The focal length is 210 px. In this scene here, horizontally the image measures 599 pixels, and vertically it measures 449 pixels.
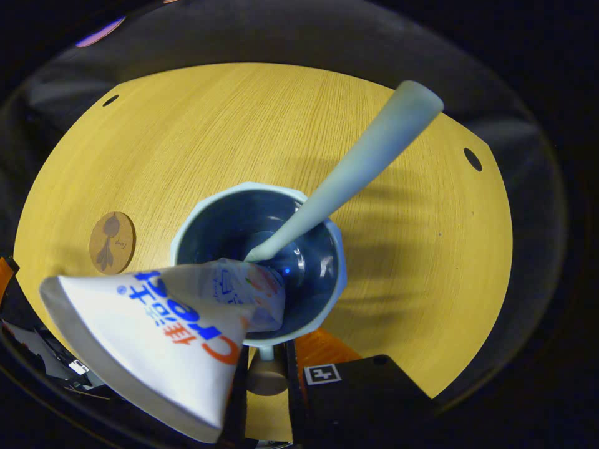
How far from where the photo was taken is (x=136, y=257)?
0.519 ft

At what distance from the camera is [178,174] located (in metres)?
0.19

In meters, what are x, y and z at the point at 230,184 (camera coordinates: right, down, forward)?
(-0.070, -0.048, 0.193)

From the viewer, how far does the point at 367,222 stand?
19.3cm

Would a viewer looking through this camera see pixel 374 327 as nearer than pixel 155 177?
Yes

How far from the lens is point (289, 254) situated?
137 mm

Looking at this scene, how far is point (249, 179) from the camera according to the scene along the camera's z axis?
0.20 m

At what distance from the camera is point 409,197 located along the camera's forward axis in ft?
0.68

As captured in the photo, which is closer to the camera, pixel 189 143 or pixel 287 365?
pixel 287 365

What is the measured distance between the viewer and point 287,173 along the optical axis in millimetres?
201

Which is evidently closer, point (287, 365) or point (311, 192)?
point (287, 365)

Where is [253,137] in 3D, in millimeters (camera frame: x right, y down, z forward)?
(-50, -118, 212)

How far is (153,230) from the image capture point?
16.9 centimetres

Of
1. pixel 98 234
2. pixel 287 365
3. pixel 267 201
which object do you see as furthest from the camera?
pixel 98 234

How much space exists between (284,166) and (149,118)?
0.842ft

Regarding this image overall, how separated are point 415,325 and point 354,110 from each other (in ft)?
1.06

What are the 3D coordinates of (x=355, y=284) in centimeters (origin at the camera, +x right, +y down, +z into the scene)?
(5.5, 6.2, 17.5)

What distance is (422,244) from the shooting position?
0.19 metres

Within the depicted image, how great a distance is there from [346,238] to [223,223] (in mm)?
122

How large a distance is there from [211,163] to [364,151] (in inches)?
7.68

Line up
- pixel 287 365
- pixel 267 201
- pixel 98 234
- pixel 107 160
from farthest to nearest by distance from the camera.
pixel 107 160 > pixel 98 234 > pixel 267 201 > pixel 287 365

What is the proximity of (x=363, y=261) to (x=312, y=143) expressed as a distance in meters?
0.15

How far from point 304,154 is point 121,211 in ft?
0.76
